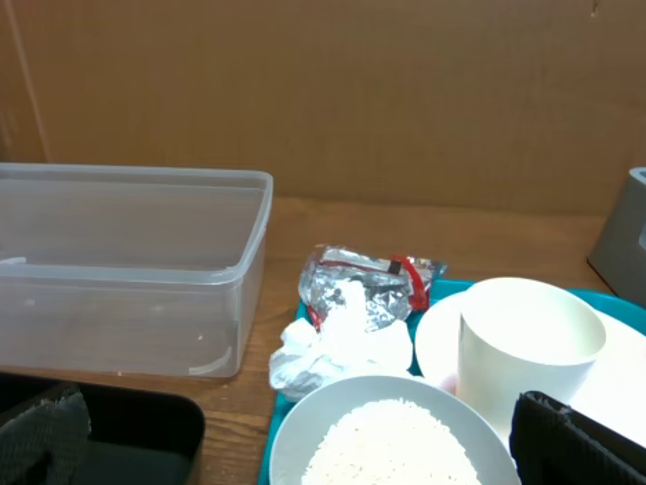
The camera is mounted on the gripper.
Along the viewing direction, how far away is the bowl located at (349, 393)?
(1) 4.9 inches
(2) 10.6 inches
2
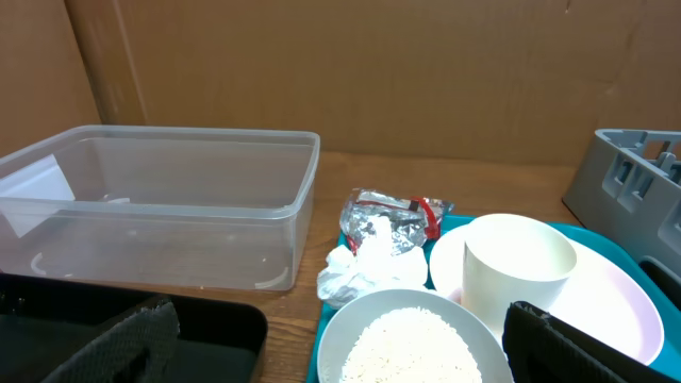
Along the viewing direction, how far away is the bowl located at (353, 318)?
(1) 10.2 inches
(2) 6.0 inches
1
